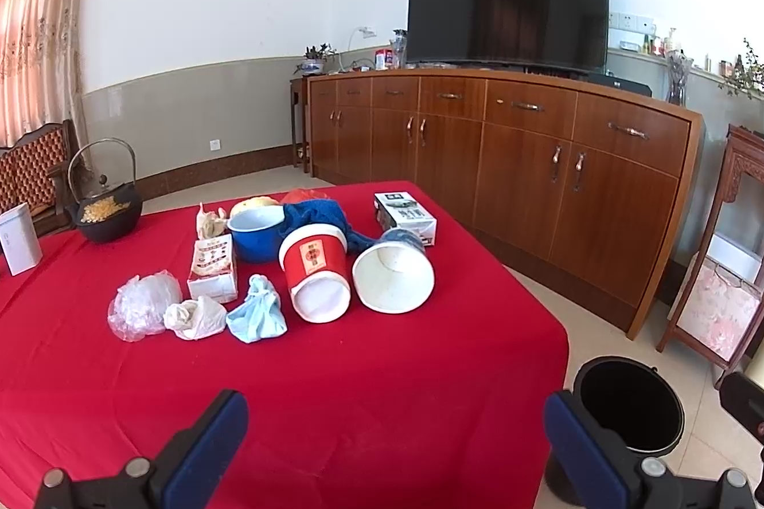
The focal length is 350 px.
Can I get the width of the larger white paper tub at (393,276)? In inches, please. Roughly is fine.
Close to 3 in.
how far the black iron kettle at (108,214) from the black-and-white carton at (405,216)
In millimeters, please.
519 mm or so.
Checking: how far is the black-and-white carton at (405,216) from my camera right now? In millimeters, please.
Maybe 446 mm.
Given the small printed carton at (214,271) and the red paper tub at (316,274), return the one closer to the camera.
Closer: the red paper tub
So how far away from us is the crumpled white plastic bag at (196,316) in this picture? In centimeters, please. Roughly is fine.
That's 29 cm.
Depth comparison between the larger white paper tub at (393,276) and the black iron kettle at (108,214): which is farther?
The more distant is the black iron kettle.
